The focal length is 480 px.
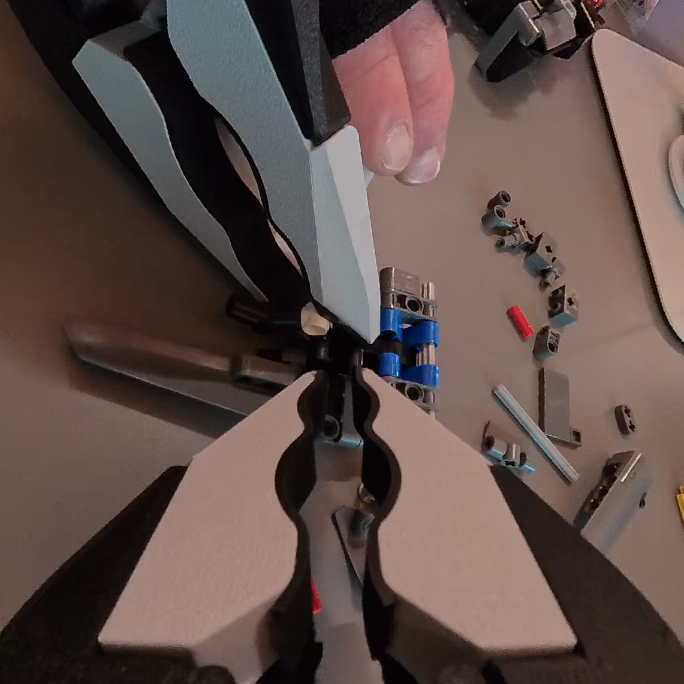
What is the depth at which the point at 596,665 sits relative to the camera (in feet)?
0.18

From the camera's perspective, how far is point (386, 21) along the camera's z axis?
12.0cm

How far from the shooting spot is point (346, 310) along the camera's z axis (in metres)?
0.15

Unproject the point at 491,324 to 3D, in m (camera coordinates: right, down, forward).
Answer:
(0.067, -0.005, 0.219)

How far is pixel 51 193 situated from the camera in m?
0.15

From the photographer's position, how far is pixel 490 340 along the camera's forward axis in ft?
0.71

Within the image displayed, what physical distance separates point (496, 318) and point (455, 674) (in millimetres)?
184

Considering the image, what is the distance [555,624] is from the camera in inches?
2.39

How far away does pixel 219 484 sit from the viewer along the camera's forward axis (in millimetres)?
86

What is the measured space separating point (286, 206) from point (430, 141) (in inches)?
1.91

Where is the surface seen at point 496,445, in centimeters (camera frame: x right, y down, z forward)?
(6.1, 4.2, 18.6)

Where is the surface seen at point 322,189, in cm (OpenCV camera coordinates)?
(-0.5, -3.4, 12.1)

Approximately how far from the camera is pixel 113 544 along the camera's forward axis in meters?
0.07

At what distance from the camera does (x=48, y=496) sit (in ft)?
0.40
